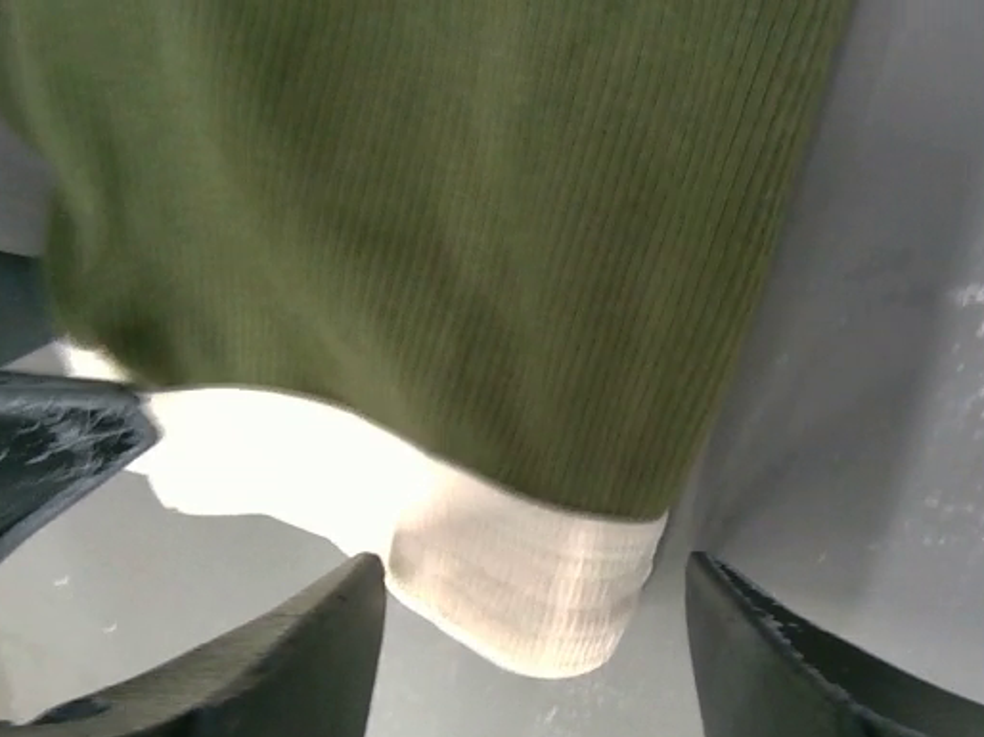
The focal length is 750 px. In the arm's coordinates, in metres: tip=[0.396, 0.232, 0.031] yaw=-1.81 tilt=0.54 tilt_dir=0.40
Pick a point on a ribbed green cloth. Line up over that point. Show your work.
Ribbed green cloth: at (469, 221)
Going straight down, the gripper lands at: (534, 567)
Gap right in the image ≈ -0.013 m
Gap up in the image ≈ 0.065 m
Image right, in the arm's axes = (cos(yaw), sin(yaw)) = (cos(-1.81), sin(-1.81)) = (-0.237, -0.972)
Image up, in the arm's axes = (-sin(yaw), cos(yaw)) = (0.972, -0.237)
Move = gap right × image right + gap up × image up = -0.013 × (-0.237, -0.972) + 0.065 × (0.972, -0.237) = (0.066, -0.003) m
Goal = tip + move = (0.396, 0.232) + (0.066, -0.003) = (0.462, 0.229) m
Length of the move = √(0.066² + (-0.003)²) = 0.066 m
Lined up to begin with (within 0.02 m)? 0.066 ≥ 0.02, so no
